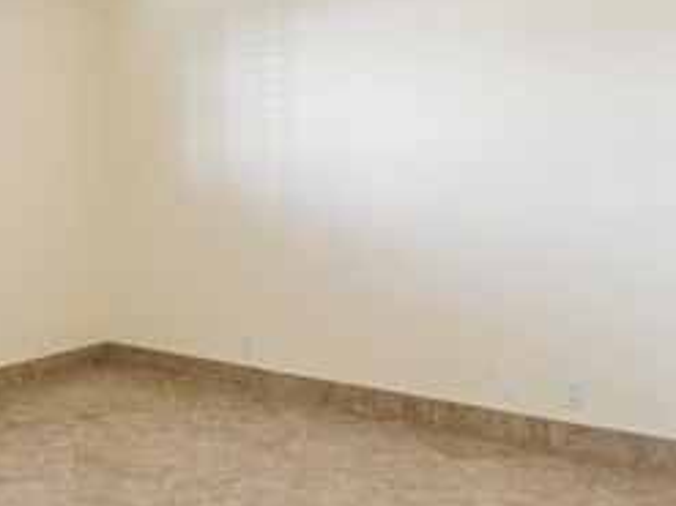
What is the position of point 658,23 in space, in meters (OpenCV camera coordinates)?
(1.33, -1.01, 3.74)

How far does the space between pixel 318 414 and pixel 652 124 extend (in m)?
2.16

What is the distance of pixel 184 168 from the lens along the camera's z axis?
4.97 meters

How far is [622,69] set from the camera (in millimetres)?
3828

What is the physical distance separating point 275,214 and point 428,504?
1913mm

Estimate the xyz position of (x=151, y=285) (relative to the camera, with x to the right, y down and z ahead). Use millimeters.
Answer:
(-1251, 218, 5162)

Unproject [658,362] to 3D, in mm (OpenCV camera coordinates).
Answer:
(1314, 447, 3894)

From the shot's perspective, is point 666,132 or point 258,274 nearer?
point 666,132

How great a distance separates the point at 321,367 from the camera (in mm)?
4643

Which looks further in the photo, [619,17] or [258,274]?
[258,274]

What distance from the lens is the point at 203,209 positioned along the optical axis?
4.94 m

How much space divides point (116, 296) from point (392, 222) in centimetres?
206

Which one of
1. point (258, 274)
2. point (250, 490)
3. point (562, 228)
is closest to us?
point (250, 490)

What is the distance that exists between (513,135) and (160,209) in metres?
2.24

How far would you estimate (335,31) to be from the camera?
4407 millimetres

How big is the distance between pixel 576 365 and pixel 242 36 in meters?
2.51

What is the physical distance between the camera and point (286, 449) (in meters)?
3.90

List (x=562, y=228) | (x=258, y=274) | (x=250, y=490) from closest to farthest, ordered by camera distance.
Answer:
(x=250, y=490) < (x=562, y=228) < (x=258, y=274)

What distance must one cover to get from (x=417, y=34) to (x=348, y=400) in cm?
200

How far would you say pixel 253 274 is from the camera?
481 centimetres

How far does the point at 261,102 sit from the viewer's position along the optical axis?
4.67 m

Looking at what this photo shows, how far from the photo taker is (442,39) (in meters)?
4.16
